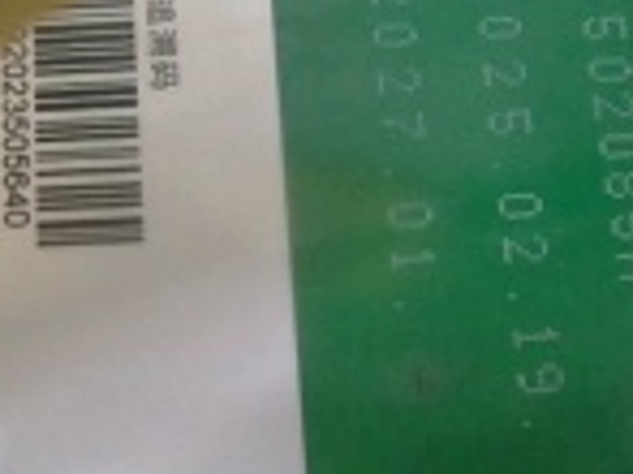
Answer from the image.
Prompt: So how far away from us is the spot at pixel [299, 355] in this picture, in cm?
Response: 7.7 cm

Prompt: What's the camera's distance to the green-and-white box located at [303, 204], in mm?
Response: 80 mm

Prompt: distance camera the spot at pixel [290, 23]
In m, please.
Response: 0.085 m

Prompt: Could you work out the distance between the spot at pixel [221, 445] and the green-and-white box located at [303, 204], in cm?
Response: 2.1 cm

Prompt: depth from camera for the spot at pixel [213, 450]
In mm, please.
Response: 74 mm

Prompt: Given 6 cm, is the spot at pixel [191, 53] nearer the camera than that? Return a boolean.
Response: false

